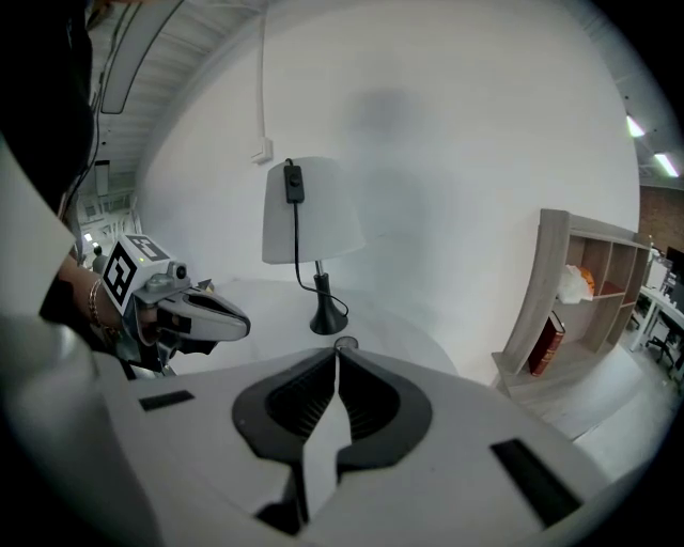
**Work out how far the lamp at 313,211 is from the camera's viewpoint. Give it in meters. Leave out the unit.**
0.23

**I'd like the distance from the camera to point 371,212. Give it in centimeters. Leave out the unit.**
51

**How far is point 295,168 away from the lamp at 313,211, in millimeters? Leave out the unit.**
71

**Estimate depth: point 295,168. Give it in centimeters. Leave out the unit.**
21

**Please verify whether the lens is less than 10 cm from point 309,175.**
no

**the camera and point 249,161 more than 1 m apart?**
no

